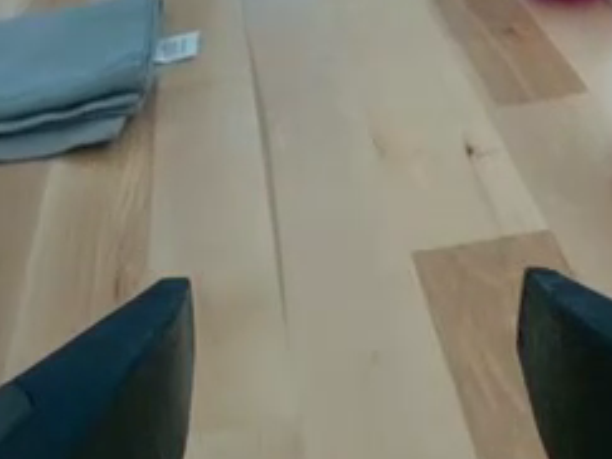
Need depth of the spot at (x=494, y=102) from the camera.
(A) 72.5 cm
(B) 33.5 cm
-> B
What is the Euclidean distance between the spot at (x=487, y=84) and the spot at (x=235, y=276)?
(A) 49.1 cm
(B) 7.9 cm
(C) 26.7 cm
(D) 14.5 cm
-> D
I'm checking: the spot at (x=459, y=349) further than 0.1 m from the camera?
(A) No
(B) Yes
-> B
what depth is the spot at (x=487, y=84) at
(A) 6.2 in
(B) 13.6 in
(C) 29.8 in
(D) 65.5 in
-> B
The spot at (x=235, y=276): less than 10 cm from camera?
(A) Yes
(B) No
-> B
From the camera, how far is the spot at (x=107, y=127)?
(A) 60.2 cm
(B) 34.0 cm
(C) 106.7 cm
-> B
